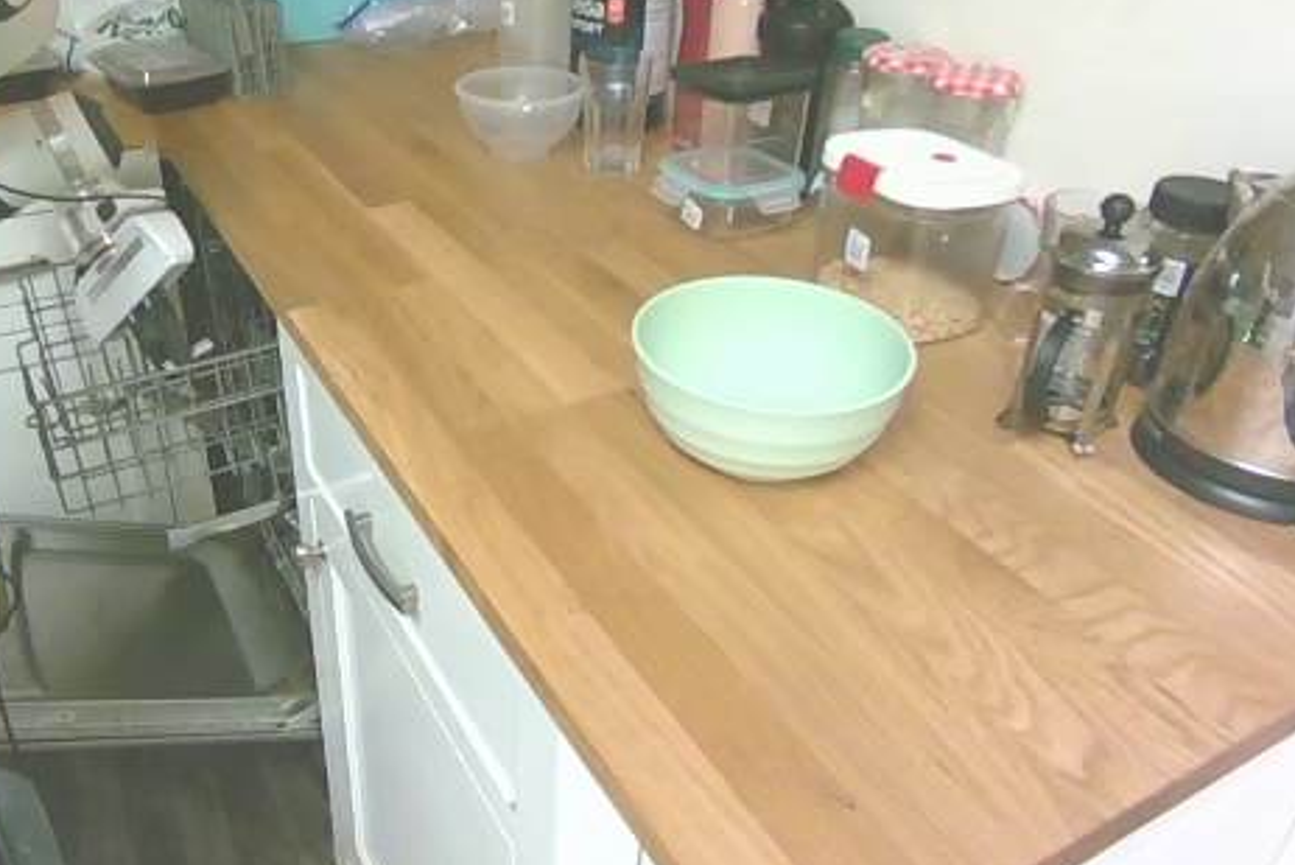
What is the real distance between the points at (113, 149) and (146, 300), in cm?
16.9
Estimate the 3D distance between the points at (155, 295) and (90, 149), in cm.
17.3
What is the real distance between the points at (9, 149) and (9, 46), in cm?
17.9
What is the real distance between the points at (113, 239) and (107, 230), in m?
0.011
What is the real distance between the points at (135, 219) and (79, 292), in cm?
16.0
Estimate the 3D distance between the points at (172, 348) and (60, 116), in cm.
27.2
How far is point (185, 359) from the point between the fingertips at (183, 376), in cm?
1.9
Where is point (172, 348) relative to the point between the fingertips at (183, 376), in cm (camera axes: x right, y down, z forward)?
-0.9, -3.2, -1.1
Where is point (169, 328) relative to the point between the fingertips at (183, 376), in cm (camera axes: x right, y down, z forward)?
-1.4, -5.4, -0.6
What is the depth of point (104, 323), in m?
1.263
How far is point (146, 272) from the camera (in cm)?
119.7
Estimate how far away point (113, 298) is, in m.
1.243
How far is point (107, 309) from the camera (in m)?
1.254
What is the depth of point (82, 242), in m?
1.212
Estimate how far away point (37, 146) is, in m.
1.127
